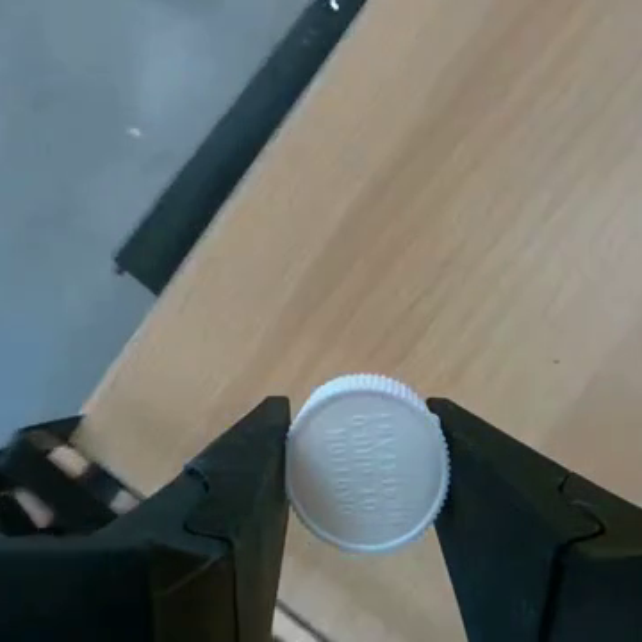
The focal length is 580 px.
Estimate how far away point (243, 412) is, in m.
0.17
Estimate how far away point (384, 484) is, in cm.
9.2
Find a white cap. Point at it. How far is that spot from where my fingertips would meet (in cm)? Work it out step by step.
Where the fingertips would meet: at (367, 426), depth ≈ 11.0 cm
White cap: at (364, 462), depth ≈ 9.3 cm
Ahead = object depth − fingertip depth = 9.3 − 11.0 = -1.7 cm
Right of the fingertips ≈ -0.2 cm
Down from the fingertips ≈ 0.3 cm
Distance = √(ahead² + right² + down²) = √((-1.7)² + (-0.2)² + 0.3²) = 1.7 cm
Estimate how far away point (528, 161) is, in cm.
16.4
